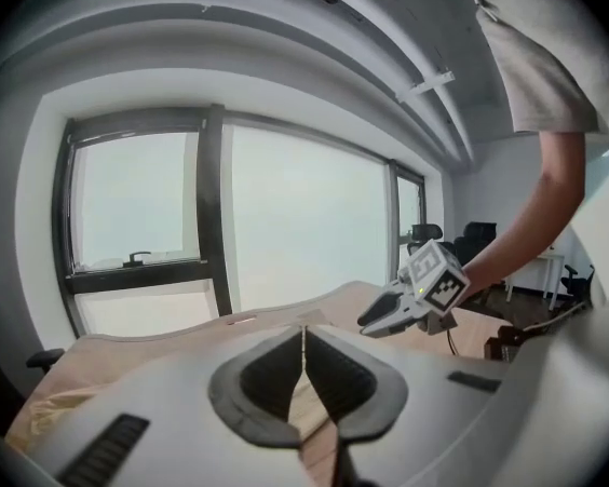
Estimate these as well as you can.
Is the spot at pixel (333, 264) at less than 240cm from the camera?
yes
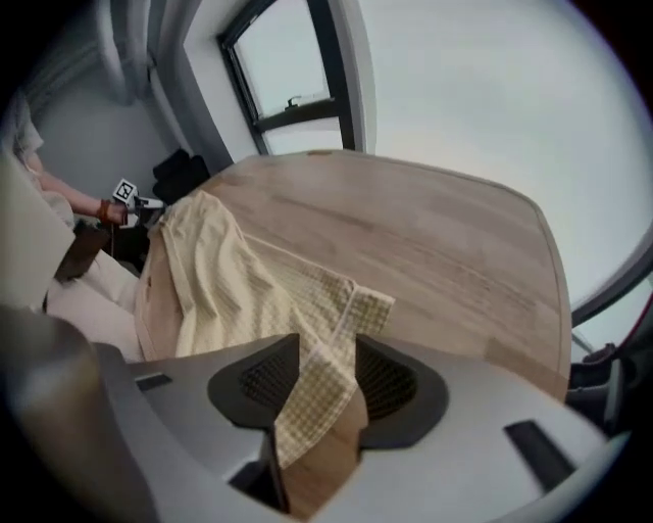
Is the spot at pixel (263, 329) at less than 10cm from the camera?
no
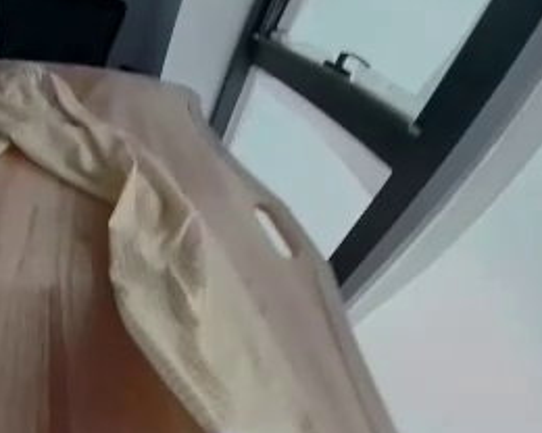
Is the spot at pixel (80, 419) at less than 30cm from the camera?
yes
